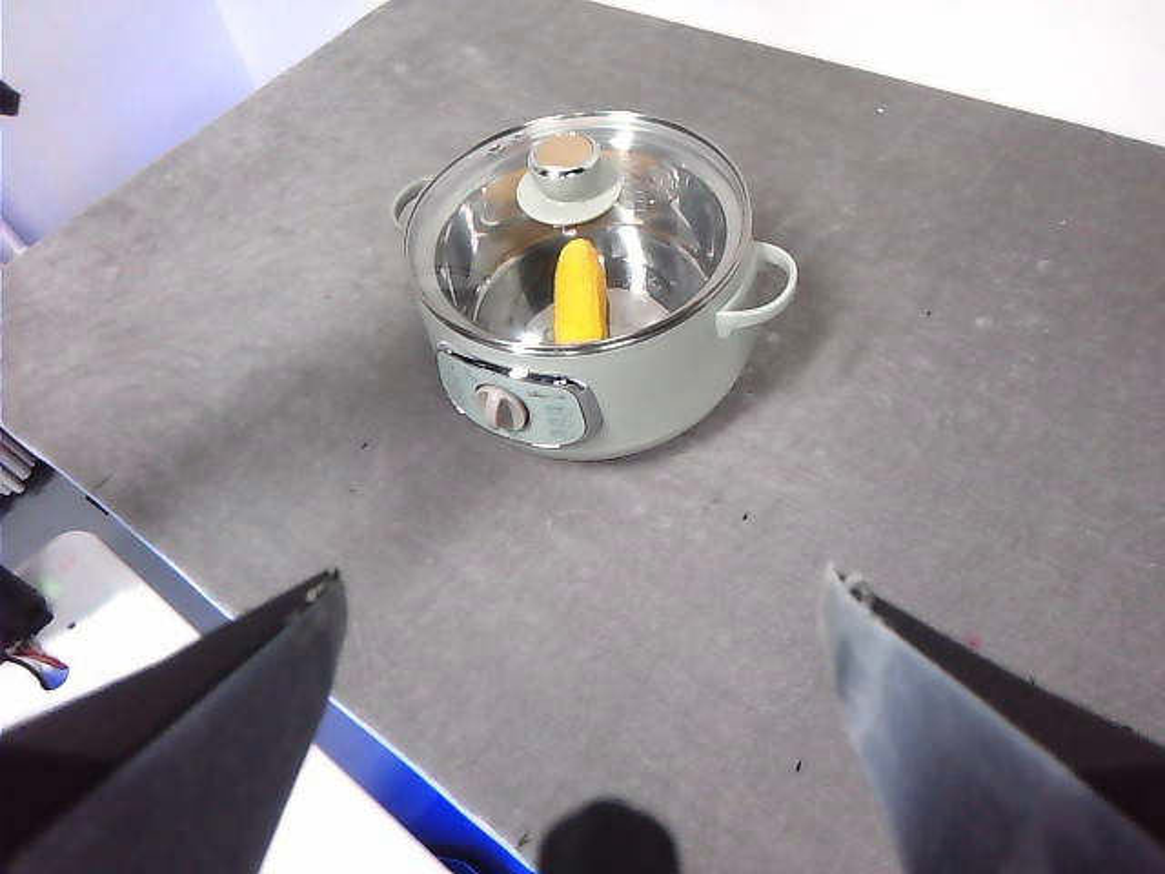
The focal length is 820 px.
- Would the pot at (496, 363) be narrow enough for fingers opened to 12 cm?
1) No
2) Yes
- 1)
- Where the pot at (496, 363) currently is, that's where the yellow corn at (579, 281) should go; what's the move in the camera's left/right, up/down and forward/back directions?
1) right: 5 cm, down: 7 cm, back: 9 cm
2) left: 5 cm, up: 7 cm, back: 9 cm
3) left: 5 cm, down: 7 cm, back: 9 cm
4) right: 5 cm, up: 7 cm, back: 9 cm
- 3)
